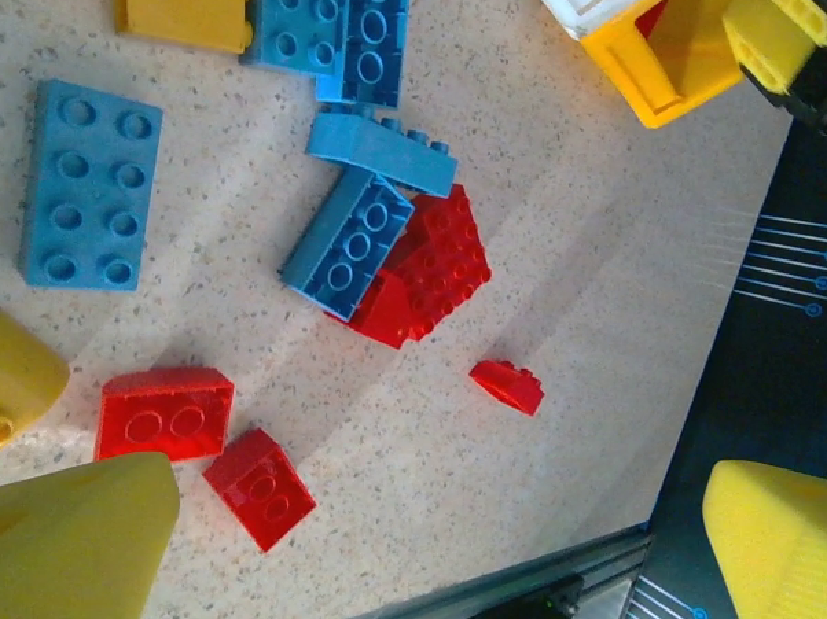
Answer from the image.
If the arm must stay on the far side of the blue brick located at (344, 247) from the small yellow plastic brick located at (188, 2), which side of the blue brick located at (344, 247) should it be on, right or left?
Right.
If someone looked at this image through the back of the sheet, on which side of the blue brick located at (344, 247) would they see the small yellow plastic brick located at (188, 2), left or right?
Right.
Which way does the blue lego located at (96, 139) travel if it's shoved outward, away from the photo's middle, left or right?
Left.
With image rows numbered from the top starting at zero, is the row number of the blue lego located at (96, 139) smaller than that of the blue brick located at (344, 247)?
Yes.
